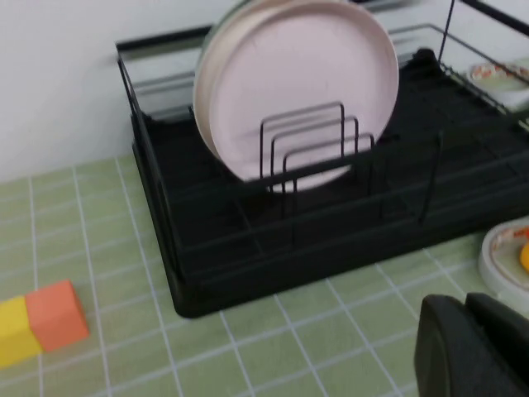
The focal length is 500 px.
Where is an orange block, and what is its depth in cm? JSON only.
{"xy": [58, 322], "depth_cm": 39.3}
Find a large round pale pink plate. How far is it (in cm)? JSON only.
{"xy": [318, 53], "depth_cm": 47.6}
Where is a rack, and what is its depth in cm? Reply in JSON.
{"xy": [237, 241], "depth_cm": 45.8}
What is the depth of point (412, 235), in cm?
44.6
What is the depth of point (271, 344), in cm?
39.2
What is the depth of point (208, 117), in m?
0.455
